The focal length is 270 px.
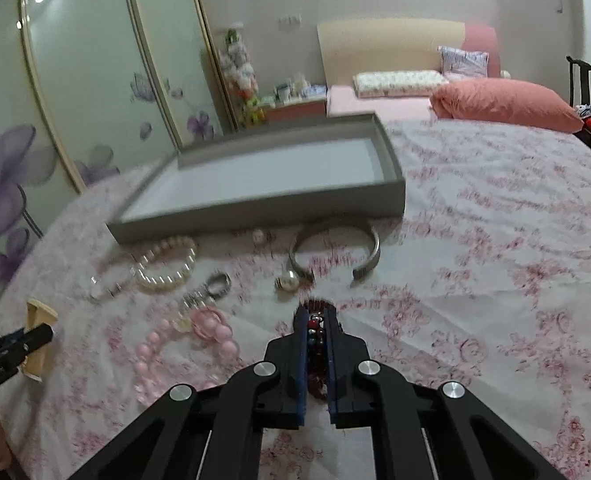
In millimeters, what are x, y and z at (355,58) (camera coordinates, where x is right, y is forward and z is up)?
(425, 1703, 1390)

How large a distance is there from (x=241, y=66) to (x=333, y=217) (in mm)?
2069

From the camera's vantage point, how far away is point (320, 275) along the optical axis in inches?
7.43

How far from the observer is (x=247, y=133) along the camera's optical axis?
0.390 metres

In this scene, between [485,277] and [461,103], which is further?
[461,103]

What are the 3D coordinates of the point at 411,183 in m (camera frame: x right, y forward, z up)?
(0.114, 0.249, 0.057)

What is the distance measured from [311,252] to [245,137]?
264mm

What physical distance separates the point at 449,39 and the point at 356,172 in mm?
2146

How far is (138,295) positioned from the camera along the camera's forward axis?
0.216m

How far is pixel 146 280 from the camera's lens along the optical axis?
22.3 cm

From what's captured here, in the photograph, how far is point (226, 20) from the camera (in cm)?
164.3

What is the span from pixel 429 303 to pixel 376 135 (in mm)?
253

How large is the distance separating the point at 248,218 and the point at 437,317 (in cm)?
16.8

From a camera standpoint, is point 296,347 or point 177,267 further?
point 177,267

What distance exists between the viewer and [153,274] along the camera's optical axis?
0.769ft

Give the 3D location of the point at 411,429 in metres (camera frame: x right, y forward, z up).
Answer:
(0.027, 0.049, -0.045)

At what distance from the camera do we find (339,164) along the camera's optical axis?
0.304m

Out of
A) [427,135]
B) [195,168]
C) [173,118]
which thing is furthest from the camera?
[173,118]

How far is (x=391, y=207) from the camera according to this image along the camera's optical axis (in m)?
0.209

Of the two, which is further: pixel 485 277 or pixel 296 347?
pixel 485 277

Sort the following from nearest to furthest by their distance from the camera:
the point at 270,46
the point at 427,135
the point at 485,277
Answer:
the point at 485,277 < the point at 427,135 < the point at 270,46

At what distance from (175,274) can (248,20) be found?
7.541 feet

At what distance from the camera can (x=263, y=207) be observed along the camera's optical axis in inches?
8.82
